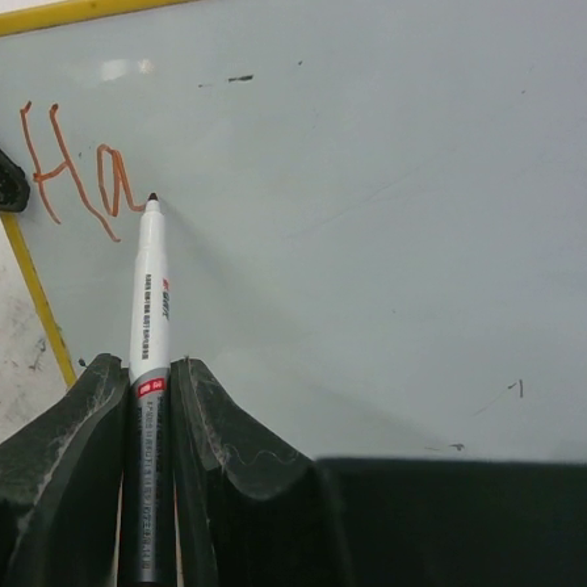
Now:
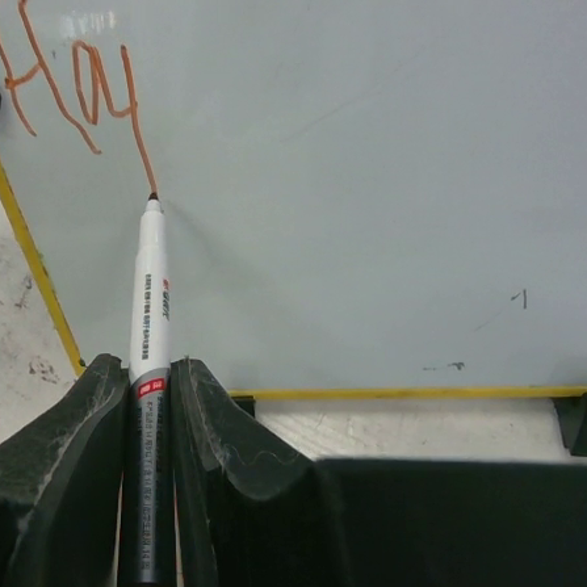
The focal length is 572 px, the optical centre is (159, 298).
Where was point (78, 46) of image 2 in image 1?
[102, 149]
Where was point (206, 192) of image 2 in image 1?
[218, 280]
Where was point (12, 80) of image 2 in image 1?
[40, 175]
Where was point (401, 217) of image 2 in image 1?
[402, 308]
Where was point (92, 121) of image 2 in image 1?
[113, 213]
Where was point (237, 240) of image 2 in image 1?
[246, 324]
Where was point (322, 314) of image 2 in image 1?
[328, 393]
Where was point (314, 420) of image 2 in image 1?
hidden
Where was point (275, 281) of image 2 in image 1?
[282, 362]
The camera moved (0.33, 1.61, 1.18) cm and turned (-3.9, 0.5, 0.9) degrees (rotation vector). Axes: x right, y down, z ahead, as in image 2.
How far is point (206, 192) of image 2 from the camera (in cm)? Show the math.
Match in image 1: (218, 280)
Lens distortion: small
With the camera's turn undone = (218, 280) rotated by (3.9, -0.5, -0.9) degrees = (213, 240)
Parallax in y = 240 - 192 = 48 px
Pixels from centre = 240 - 298 = -58 px
Depth = (focal length * move down - pixels from centre * move ahead) / parallax = (572 * 1.61 - (-58) * 1.18) / 48 = (920.92 - (-68.44)) / 48 = 989.36 / 48 = 20.6 cm
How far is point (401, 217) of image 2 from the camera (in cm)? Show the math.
Match in image 1: (402, 308)
Lens distortion: small
With the camera's turn undone = (402, 308) rotated by (3.9, -0.5, -0.9) degrees = (396, 265)
Parallax in y = 265 - 217 = 48 px
Pixels from centre = 265 - 298 = -33 px
Depth = (focal length * move down - pixels from centre * move ahead) / parallax = (572 * 1.61 - (-33) * 1.18) / 48 = (920.92 - (-38.94)) / 48 = 959.86 / 48 = 20.0 cm
